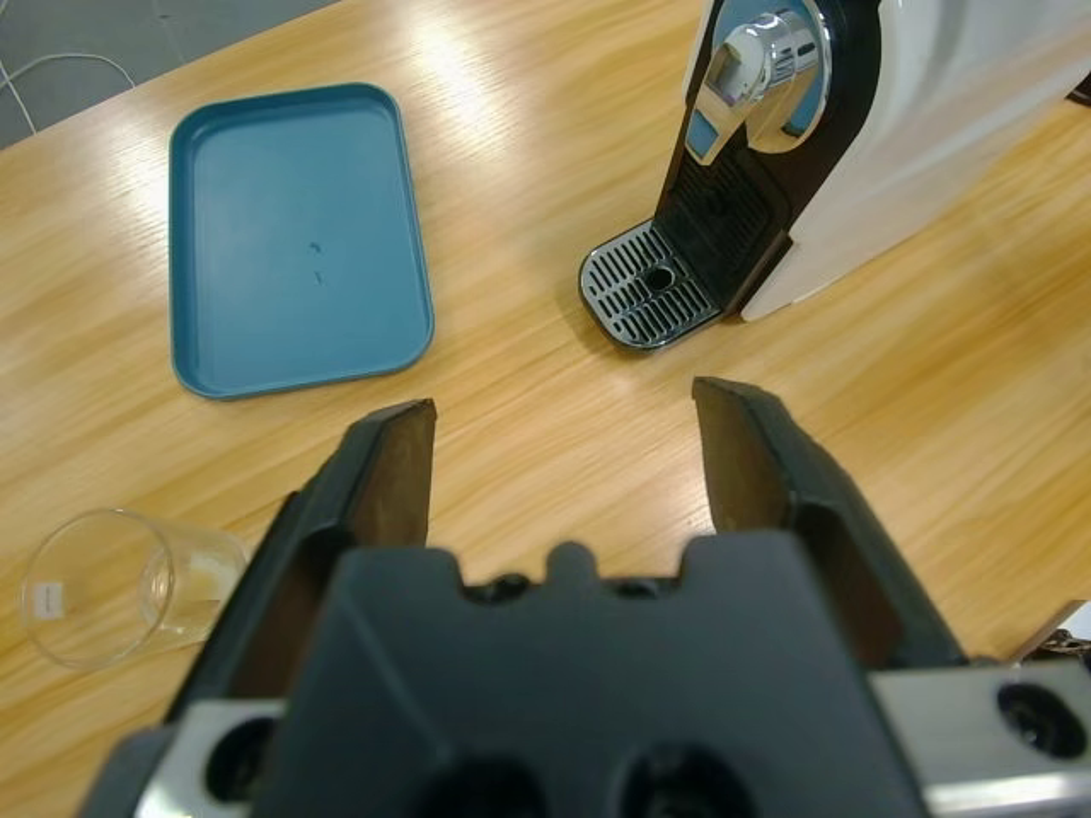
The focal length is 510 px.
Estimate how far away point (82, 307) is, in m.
0.341
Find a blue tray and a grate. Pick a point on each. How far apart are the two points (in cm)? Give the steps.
Blue tray: pixel (297, 254), depth ≈ 35.5 cm
Grate: pixel (638, 288), depth ≈ 33.9 cm
Difference in the image plane ≈ 23.8 cm
Depth difference = 35.5 - 33.9 = 1.6 cm
Distance = √(difference in the image plane² + depth difference²) = √(23.8² + 1.6²) = 23.9 cm
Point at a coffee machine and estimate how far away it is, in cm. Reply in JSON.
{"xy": [842, 118], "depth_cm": 19.1}
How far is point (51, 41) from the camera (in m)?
1.299
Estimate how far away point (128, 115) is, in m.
0.377
